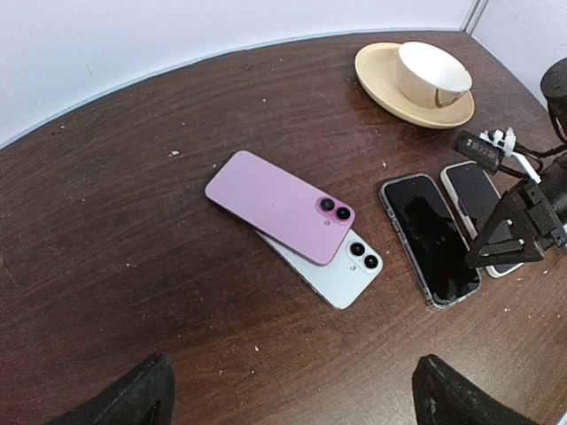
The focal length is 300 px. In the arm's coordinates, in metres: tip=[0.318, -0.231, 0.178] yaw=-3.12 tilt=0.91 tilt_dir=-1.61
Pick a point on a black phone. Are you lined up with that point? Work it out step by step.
Black phone: pixel (473, 194)
Going straight down, the gripper lands at: (279, 370)
Gap right in the image ≈ 0.235 m
Gap up in the image ≈ 0.187 m
Image right, in the arm's axes = (cos(yaw), sin(yaw)) = (cos(-3.12), sin(-3.12)) = (-1.000, -0.022)
Image up, in the arm's axes = (-sin(yaw), cos(yaw)) = (0.022, -1.000)
Move = gap right × image right + gap up × image up = 0.235 × (-1.000, -0.022) + 0.187 × (0.022, -1.000) = (-0.231, -0.192) m
Goal = tip + move = (0.318, -0.231) + (-0.231, -0.192) = (0.087, -0.423) m
Distance to move = √((-0.231)² + (-0.192)²) = 0.300 m
Lined up (within 0.02 m)? 0.300 ≥ 0.02, so no
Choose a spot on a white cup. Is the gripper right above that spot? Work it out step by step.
White cup: pixel (434, 80)
Going straight down, the gripper lands at: (279, 370)
Gap right in the image ≈ 0.199 m
Gap up in the image ≈ 0.339 m
Image right, in the arm's axes = (cos(yaw), sin(yaw)) = (cos(-3.12), sin(-3.12)) = (-1.000, -0.022)
Image up, in the arm's axes = (-sin(yaw), cos(yaw)) = (0.022, -1.000)
Move = gap right × image right + gap up × image up = 0.199 × (-1.000, -0.022) + 0.339 × (0.022, -1.000) = (-0.192, -0.343) m
Goal = tip + move = (0.318, -0.231) + (-0.192, -0.343) = (0.126, -0.574) m
Distance to move = √((-0.192)² + (-0.343)²) = 0.393 m
Lined up (within 0.02 m)? 0.393 ≥ 0.02, so no
